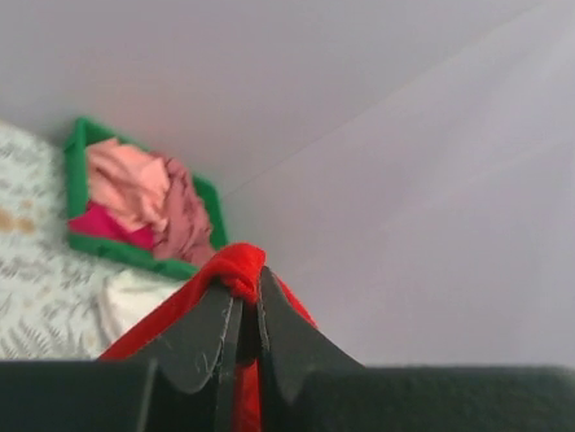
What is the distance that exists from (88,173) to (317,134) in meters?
0.490

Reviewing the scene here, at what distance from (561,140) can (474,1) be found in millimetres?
278

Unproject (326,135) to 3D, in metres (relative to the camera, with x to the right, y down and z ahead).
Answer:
(0.083, -0.171, 1.094)

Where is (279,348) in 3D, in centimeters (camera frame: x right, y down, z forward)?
(-0.1, 2.2, 8.5)

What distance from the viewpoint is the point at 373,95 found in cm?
102.9

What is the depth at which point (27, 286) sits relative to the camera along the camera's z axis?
2.201ft

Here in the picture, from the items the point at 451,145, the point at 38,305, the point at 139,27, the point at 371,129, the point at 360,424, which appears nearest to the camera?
the point at 360,424

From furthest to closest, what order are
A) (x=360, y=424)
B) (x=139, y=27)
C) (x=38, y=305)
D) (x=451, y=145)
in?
(x=451, y=145) → (x=139, y=27) → (x=38, y=305) → (x=360, y=424)

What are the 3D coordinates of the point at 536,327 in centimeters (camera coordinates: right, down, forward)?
(38.6, 17.3, 81.3)

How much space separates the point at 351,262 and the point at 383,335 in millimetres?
149

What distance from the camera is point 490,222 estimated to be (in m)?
0.886

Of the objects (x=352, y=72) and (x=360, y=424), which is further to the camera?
(x=352, y=72)

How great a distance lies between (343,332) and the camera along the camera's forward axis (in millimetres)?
963

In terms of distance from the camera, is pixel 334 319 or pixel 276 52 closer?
pixel 276 52

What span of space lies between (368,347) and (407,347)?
7.1cm

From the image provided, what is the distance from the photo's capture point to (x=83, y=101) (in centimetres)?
82.8

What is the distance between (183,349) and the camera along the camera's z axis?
3.27 inches

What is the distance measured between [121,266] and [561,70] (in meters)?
0.823

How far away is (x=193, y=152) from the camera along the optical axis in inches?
40.65

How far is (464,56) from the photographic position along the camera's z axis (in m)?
0.981

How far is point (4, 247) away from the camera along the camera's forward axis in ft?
2.196

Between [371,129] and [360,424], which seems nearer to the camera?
[360,424]

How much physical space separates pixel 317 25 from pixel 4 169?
544 millimetres
